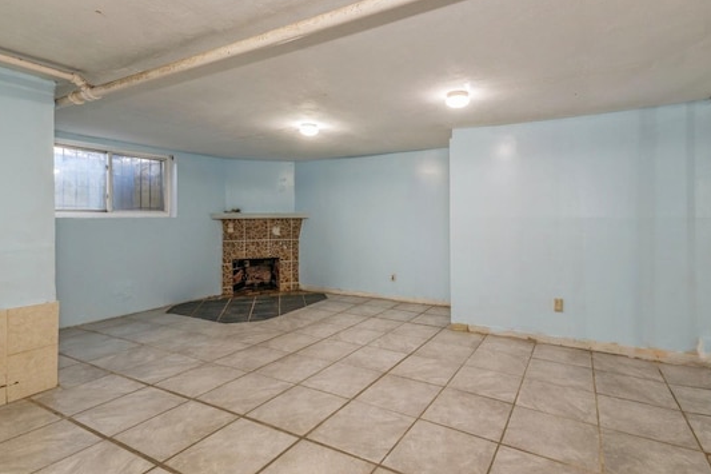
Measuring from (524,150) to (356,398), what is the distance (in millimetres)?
2821

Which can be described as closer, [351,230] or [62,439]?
[62,439]

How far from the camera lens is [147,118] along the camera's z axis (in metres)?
3.59

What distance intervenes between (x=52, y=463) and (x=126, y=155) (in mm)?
4011

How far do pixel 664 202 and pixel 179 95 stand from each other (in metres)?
4.21

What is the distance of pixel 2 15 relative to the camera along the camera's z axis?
183 cm

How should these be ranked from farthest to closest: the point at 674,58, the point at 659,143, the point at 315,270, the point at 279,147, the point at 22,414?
1. the point at 315,270
2. the point at 279,147
3. the point at 659,143
4. the point at 22,414
5. the point at 674,58

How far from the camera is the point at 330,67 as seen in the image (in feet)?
7.48

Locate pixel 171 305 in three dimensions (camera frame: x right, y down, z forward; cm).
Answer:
(-259, 96, 530)

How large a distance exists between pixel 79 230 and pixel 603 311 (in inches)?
226

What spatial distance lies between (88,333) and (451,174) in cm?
433

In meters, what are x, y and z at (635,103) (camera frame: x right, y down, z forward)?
(2.41, -1.14, 2.80)

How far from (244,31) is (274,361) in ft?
8.27

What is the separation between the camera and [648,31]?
1698 millimetres

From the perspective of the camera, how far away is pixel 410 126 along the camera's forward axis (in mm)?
3722

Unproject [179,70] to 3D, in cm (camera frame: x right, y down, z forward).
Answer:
(-103, -99, 214)

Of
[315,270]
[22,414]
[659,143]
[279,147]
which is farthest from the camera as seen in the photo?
[315,270]

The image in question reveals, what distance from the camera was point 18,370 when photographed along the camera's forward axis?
2614 mm

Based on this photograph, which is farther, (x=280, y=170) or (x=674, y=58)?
(x=280, y=170)

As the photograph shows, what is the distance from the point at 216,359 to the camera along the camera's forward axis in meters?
3.24

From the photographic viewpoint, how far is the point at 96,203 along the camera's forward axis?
4646mm

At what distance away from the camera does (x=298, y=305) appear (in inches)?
206

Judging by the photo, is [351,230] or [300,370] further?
[351,230]
